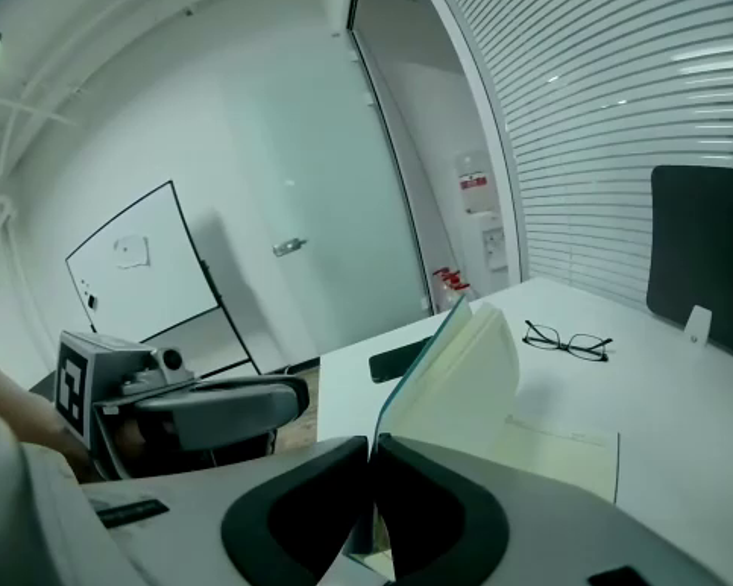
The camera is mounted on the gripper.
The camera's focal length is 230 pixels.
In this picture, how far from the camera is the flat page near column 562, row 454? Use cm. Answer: 14.4 centimetres.
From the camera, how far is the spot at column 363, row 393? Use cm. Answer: 33.4 centimetres.
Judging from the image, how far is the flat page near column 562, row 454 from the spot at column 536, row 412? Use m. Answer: 0.060 metres.
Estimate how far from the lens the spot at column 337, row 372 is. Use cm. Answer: 41.0 centimetres.
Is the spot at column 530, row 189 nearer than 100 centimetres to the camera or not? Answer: Yep.
